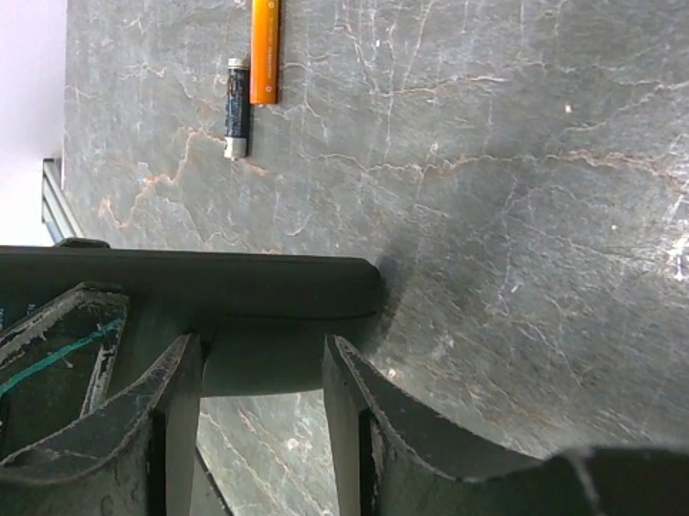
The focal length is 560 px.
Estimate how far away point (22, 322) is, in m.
0.127
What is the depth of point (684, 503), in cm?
3.2
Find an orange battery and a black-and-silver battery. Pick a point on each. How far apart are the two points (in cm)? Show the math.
Orange battery: pixel (264, 32), depth ≈ 21.4 cm
Black-and-silver battery: pixel (238, 67), depth ≈ 23.4 cm
Offset across the image ≈ 1.3 cm
Depth offset = 23.4 − 21.4 = 2.0 cm
Straight-line distance = √(offset across the image² + depth offset²) = √(1.3² + 2.0²) = 2.4 cm
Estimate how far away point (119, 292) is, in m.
0.133
